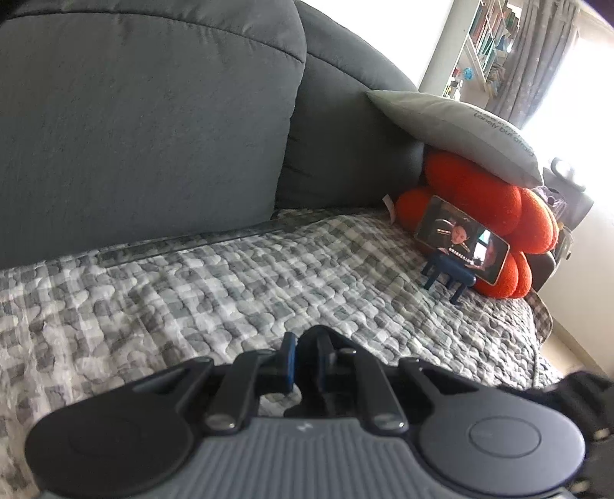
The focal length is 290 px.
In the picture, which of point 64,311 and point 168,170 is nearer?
point 64,311

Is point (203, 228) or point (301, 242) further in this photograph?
point (301, 242)

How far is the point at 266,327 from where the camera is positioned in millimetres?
249

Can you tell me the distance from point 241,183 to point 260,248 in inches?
3.38

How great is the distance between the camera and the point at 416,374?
0.08 metres

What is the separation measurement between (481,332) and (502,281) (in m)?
0.15

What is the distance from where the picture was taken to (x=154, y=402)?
61 mm

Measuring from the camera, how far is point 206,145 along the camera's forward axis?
278 millimetres

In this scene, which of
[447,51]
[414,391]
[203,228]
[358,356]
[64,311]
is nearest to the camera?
[414,391]

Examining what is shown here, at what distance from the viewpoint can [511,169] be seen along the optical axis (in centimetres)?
37.5

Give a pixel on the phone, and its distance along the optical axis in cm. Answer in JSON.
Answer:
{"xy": [462, 244], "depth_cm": 38.9}

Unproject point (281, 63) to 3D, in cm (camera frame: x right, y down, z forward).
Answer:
(-3.2, -29.1, 32.5)

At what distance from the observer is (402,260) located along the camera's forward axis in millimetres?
446

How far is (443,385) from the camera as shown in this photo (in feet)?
0.26

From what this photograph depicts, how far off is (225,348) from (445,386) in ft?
0.57

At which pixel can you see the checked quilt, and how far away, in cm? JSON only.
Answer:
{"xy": [191, 292], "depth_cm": 24.4}

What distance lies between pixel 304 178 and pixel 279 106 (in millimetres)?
138

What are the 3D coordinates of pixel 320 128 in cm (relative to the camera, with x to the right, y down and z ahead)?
(2.7, -23.9, 44.0)

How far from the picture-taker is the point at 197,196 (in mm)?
294
